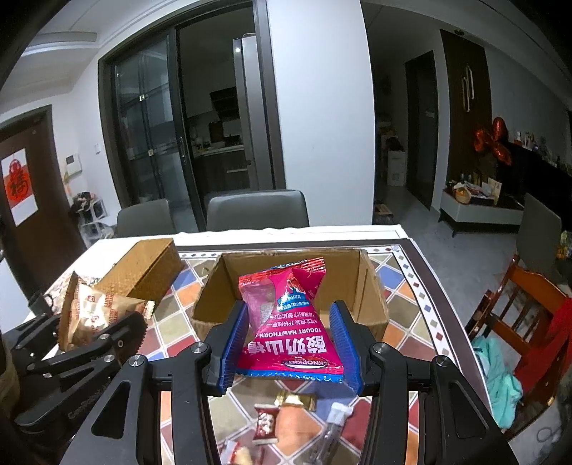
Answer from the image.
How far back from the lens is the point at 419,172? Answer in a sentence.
It's 8.7 ft away.

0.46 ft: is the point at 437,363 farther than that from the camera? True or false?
False

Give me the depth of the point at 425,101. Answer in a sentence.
It's about 6.6 ft away.

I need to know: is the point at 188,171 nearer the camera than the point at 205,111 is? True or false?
True

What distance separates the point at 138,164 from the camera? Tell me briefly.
4.9 ft.

